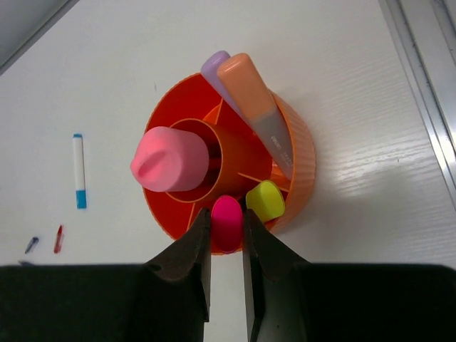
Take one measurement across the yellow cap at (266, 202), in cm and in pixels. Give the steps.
True size ≈ 2.3 cm
Edge pixels: (255, 187), (276, 216)
Size in the image = √((276 - 255)² + (216 - 187)²) = 36 px
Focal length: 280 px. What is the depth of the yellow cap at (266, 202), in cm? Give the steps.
Depth = focal length × true size / size in the image = 280 × 2.3 / 36 = 17.9 cm
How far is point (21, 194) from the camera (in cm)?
54.9
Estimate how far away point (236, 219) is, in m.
0.132
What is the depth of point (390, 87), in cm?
24.7
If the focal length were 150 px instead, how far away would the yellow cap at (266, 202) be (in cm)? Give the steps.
Depth = focal length × true size / size in the image = 150 × 2.3 / 36 = 9.6 cm
